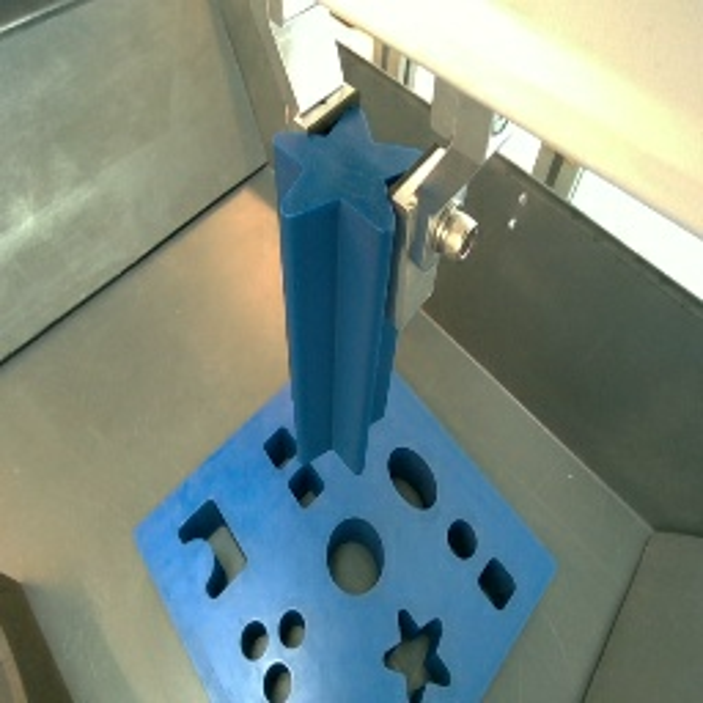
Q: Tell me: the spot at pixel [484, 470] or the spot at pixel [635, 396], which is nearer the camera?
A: The spot at pixel [635, 396].
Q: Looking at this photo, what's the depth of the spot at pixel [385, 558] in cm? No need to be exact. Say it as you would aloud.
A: Thirty-two centimetres.
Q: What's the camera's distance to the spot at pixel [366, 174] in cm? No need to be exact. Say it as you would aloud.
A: Twelve centimetres.
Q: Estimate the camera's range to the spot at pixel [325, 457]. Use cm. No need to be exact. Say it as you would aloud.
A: Thirty-six centimetres.
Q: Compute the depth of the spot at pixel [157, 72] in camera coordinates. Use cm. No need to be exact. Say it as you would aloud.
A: Forty-five centimetres.
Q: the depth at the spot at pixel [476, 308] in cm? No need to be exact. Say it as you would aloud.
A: Forty-four centimetres.
